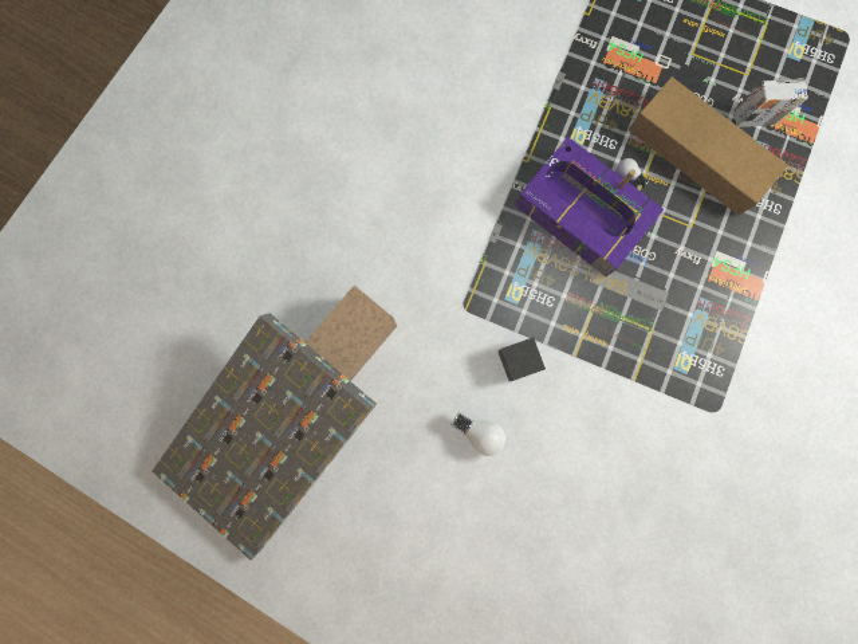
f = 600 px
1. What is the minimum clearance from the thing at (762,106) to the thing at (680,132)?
About 1.0 in
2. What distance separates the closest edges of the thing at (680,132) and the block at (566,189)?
About 2.5 in
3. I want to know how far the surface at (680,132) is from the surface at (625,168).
About 2.4 in
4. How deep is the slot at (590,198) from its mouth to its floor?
About 1.0 in
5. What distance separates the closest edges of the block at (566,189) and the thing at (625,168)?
About 0.5 in
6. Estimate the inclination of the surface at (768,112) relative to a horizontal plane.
About 90 degrees
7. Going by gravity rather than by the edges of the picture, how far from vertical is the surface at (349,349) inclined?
About 90 degrees
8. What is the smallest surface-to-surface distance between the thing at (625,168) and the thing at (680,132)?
About 1.2 in
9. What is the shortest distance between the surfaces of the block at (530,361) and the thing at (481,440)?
About 1.7 in
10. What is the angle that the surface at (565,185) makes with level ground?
About 0 degrees
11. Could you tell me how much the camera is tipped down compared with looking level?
About 82 degrees
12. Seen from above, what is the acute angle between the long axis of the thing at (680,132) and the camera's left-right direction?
About 41 degrees
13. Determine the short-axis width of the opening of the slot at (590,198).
About 1.4 in
